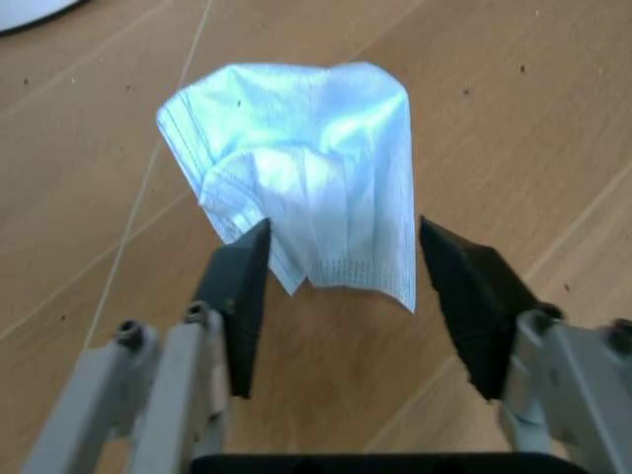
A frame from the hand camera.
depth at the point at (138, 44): 0.23 metres.
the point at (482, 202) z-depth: 0.16 metres.
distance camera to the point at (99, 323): 0.16 metres.
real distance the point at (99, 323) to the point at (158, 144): 0.09 metres.
